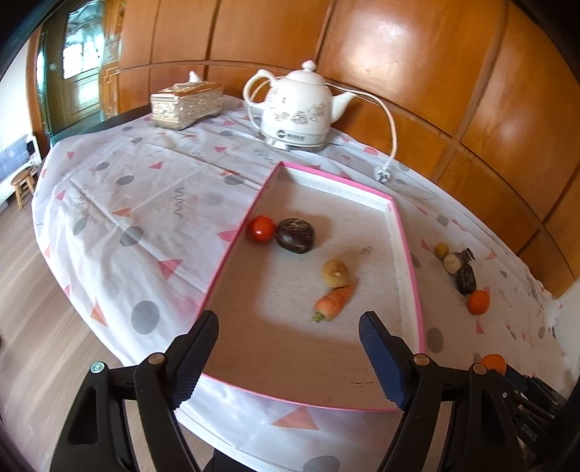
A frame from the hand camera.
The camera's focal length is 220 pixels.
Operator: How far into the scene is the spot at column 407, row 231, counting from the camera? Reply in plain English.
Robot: The spot at column 407, row 231 has a depth from the camera of 32.3 centimetres.
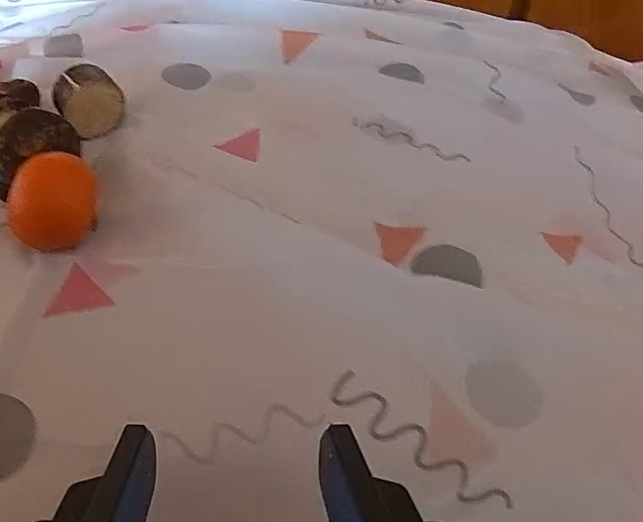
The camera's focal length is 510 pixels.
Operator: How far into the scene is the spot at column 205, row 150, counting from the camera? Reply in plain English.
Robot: The spot at column 205, row 150 has a depth from the camera of 24.4 centimetres.
